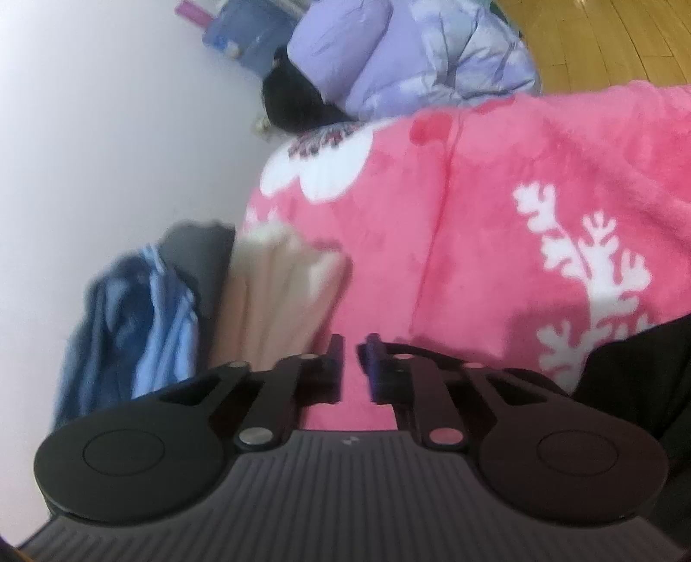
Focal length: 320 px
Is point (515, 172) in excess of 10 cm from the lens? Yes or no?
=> Yes
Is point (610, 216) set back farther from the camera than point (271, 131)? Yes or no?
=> No
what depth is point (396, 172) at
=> About 25.8 cm
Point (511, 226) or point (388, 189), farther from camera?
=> Point (388, 189)
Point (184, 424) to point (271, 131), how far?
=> About 119.4 cm
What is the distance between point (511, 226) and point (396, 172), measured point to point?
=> About 11.3 cm
